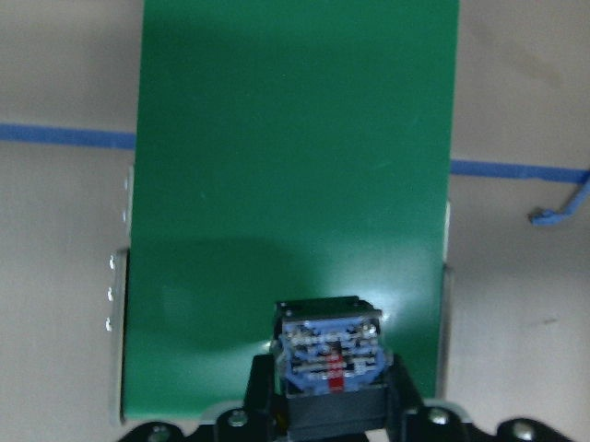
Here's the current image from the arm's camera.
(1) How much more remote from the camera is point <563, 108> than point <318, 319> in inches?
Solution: 6.4 inches.
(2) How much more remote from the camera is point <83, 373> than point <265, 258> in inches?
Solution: 2.4 inches.
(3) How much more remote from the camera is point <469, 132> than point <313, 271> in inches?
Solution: 3.5 inches.
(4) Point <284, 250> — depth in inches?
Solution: 7.9 inches.
